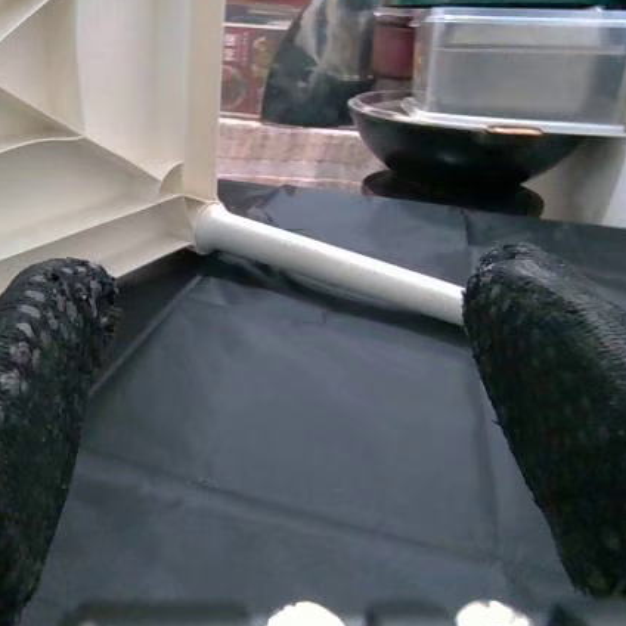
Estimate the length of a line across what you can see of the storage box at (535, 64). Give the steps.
Actual size ≈ 13.8 cm
Opposite edges: (532, 118), (539, 11)
Apparent size = √((539 - 532)² + (118 - 11)²) = 107 px
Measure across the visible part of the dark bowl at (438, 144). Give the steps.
Actual size ≈ 29.1 cm
Opposite edges: (356, 124), (545, 170)
Apparent size = √((545 - 356)² + (170 - 124)²) = 195 px
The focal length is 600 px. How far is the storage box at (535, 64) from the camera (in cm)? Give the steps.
Distance = focal length × actual size / apparent size = 600 × 13.8 / 107 = 77.4 cm
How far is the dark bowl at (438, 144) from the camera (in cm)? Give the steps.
Distance = focal length × actual size / apparent size = 600 × 29.1 / 195 = 89.5 cm
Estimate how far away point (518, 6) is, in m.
0.782
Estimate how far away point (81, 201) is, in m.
0.416
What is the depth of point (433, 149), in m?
0.891
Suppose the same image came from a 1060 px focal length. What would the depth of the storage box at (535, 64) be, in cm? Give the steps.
Distance = focal length × actual size / apparent size = 1060 × 13.8 / 107 = 136.7 cm
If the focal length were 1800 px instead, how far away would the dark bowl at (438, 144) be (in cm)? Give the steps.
Distance = focal length × actual size / apparent size = 1800 × 29.1 / 195 = 268.6 cm
